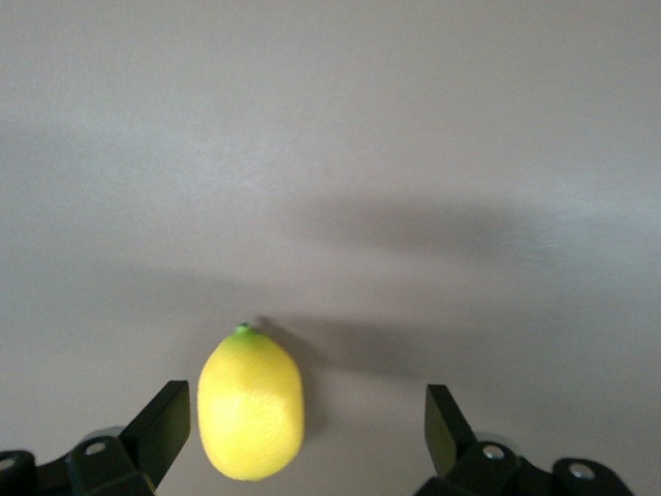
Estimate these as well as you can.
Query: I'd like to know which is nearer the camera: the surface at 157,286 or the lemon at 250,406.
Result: The lemon at 250,406
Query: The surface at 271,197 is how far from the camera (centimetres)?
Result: 25.5cm
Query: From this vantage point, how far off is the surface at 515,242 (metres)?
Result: 0.255m
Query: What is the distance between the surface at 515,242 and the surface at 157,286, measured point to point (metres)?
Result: 0.236m
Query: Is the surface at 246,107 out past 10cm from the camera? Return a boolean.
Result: True
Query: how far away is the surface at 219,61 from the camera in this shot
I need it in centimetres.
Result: 24.3cm
